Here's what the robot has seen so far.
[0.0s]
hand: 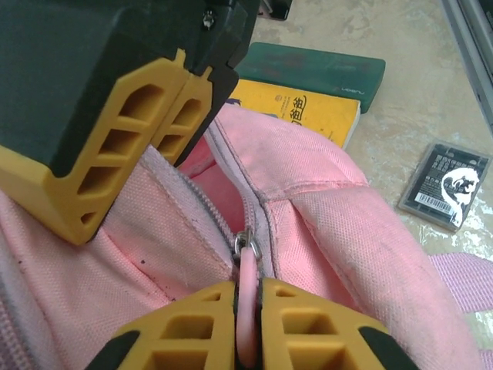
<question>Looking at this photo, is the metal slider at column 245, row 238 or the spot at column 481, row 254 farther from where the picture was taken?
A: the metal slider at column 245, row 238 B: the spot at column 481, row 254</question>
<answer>B</answer>
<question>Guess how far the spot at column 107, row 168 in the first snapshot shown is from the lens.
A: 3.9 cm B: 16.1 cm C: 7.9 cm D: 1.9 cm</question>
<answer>C</answer>
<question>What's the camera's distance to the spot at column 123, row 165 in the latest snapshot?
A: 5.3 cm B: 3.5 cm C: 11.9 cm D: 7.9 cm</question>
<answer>D</answer>
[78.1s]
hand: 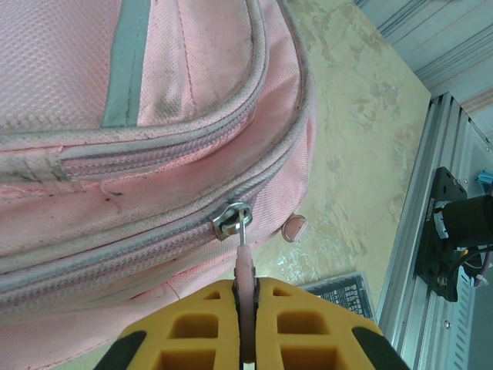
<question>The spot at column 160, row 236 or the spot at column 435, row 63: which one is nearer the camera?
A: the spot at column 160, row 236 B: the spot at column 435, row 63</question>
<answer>A</answer>
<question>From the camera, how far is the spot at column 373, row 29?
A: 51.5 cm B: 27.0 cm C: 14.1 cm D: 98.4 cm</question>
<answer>A</answer>
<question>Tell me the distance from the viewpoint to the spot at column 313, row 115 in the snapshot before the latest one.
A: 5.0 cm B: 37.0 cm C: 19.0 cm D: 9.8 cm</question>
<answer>B</answer>
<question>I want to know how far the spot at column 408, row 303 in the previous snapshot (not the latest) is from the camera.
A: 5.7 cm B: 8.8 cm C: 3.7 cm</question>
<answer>B</answer>
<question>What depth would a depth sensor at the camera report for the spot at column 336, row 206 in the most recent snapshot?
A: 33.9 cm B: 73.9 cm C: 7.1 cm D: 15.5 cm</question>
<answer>A</answer>
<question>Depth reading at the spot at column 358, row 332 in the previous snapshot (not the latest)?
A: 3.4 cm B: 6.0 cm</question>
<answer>B</answer>
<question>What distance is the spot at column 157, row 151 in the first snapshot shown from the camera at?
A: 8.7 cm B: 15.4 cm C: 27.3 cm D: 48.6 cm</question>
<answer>A</answer>
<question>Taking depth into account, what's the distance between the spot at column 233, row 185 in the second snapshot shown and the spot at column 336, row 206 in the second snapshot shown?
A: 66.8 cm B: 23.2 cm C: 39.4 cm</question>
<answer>B</answer>
